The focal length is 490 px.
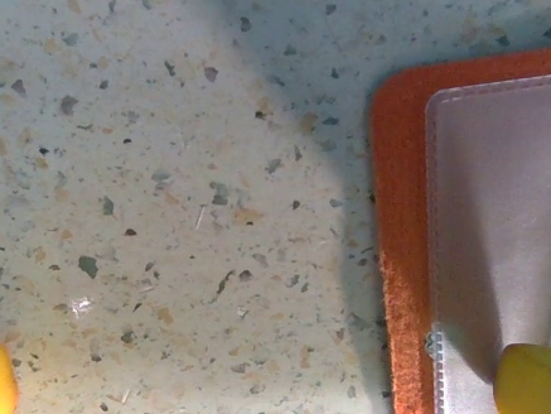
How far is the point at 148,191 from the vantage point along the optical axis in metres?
0.09

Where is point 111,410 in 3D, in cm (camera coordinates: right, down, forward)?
(-3.3, 4.0, 9.7)

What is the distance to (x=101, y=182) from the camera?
0.08 metres

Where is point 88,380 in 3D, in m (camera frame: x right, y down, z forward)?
(-0.036, 0.034, 0.094)

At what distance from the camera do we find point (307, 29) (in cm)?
8.0

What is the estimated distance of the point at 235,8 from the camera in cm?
7.8

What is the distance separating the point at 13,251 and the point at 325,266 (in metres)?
0.06

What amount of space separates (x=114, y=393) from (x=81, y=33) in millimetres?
67

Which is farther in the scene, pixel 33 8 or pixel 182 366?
pixel 182 366

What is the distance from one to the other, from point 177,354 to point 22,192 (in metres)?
0.04

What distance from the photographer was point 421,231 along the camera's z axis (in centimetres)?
9.2

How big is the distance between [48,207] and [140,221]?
0.02m

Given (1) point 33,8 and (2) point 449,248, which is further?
(2) point 449,248

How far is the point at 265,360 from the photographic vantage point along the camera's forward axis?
0.319 feet

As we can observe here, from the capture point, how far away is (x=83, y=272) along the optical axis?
8.8cm

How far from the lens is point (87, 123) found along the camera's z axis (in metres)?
0.08

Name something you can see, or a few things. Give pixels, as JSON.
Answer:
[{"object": "clear pocket", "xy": [484, 215]}]
